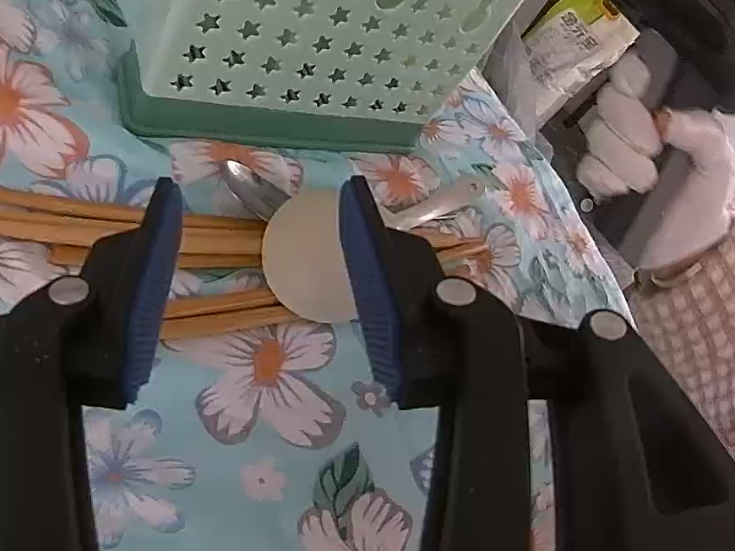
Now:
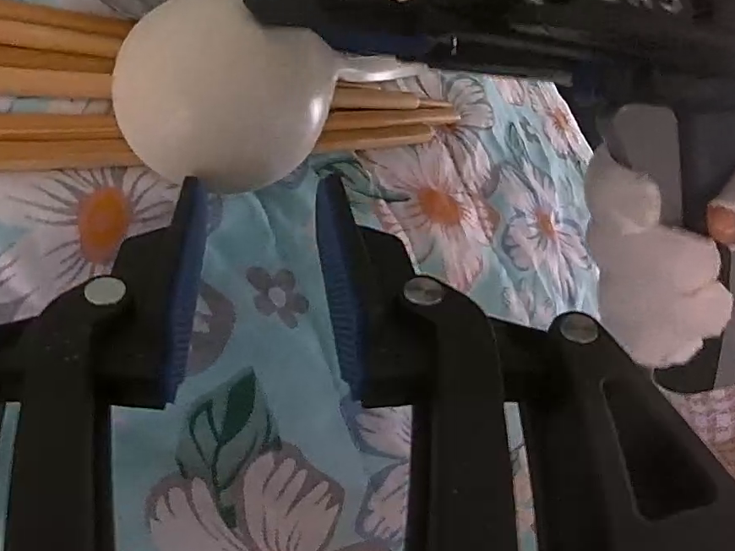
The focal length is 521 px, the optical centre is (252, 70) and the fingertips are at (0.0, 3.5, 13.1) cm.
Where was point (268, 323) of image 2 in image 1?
[365, 415]
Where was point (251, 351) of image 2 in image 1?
[356, 432]
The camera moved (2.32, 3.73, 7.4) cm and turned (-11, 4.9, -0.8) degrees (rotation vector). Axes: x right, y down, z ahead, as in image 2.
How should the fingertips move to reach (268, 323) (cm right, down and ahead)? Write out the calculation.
Match in image 1: (365, 415)
Lens distortion: too large to triangulate
Depth ≈ 11.9 cm
Right of the camera ≈ 0.4 cm
Down from the camera ≈ 6.3 cm
From the fingertips = (right, down, depth) - fingertips = (0.4, 6.3, 11.9) - (0.0, 3.5, 13.1) = (0.4, 2.8, -1.2) cm
Would closing now pinch that exact spot? no
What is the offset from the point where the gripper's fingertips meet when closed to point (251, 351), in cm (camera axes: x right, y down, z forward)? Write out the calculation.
Match in image 1: (356, 432)
Lens distortion: too large to triangulate
Depth ≈ 11.2 cm
Right of the camera ≈ 0.0 cm
Down from the camera ≈ 6.7 cm
From the fingertips = (right, down, depth) - fingertips = (0.0, 6.7, 11.2) - (0.0, 3.5, 13.1) = (0.0, 3.2, -1.9) cm
Would closing now pinch that exact spot? no
